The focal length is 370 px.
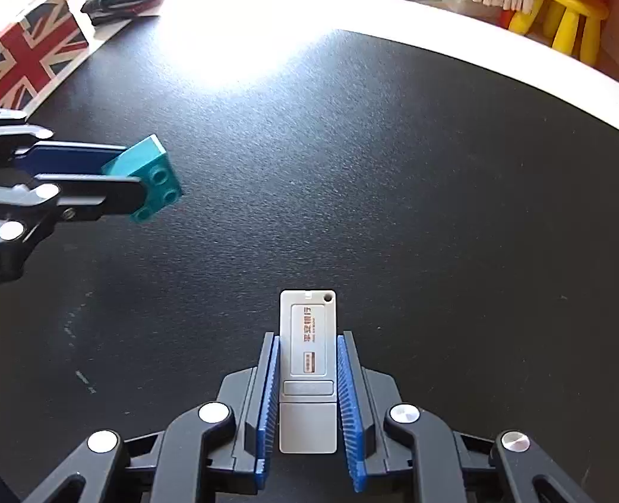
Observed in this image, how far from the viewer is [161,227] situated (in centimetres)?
20.8

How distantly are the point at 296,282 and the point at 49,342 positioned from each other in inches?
6.24

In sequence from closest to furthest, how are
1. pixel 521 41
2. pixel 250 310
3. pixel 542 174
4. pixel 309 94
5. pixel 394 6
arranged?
pixel 250 310
pixel 542 174
pixel 309 94
pixel 521 41
pixel 394 6

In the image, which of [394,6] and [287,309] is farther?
[394,6]

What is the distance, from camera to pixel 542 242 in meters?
0.182

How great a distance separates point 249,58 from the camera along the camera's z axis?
28.1cm

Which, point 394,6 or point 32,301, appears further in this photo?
point 394,6

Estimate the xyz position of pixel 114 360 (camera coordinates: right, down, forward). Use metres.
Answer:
(-0.106, 0.059, 0.173)

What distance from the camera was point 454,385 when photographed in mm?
154

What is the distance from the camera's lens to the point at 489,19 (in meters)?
1.018

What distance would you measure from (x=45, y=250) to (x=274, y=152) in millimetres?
176

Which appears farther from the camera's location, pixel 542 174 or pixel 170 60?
pixel 170 60

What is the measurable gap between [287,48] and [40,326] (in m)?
0.289

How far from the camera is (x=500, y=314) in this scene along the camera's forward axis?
167 mm

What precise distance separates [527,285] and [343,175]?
123 millimetres

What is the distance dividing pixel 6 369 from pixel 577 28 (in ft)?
4.855

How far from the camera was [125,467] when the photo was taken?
0.201ft

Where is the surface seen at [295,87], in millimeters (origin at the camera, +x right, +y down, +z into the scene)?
(-10, -123, 255)

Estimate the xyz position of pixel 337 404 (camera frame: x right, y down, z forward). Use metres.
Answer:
(0.009, 0.050, 0.113)

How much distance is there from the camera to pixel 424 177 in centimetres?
20.8

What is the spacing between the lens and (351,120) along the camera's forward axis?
0.767 ft

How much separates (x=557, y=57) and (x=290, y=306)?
36.0 cm

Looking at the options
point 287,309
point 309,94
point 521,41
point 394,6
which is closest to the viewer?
point 287,309
